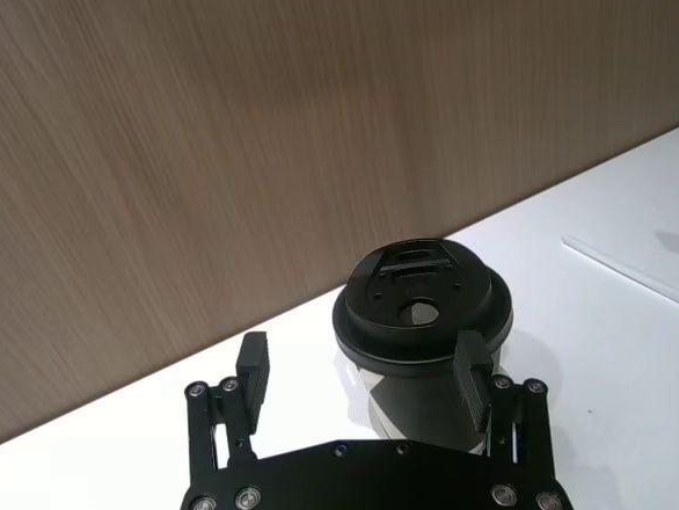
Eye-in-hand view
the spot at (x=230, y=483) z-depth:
11.3 centimeters.
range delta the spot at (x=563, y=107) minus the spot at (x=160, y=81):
16.6 centimeters.
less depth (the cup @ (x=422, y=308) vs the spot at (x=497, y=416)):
The spot at (x=497, y=416).
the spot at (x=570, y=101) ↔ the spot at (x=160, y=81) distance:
40.0 centimeters.
